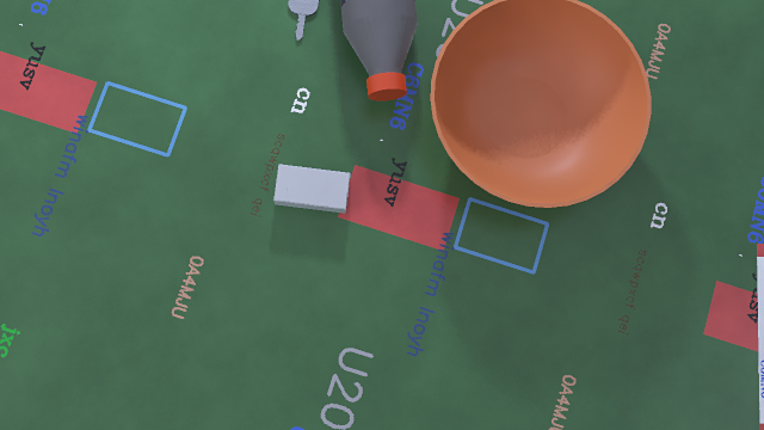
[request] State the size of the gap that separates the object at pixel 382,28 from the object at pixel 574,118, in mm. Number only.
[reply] 22
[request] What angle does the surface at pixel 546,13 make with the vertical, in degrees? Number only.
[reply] 25
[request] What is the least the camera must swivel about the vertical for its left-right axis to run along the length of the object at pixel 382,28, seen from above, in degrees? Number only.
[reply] 84
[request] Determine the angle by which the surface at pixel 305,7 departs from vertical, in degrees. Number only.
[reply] 88
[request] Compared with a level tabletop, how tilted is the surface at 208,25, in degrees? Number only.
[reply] 0
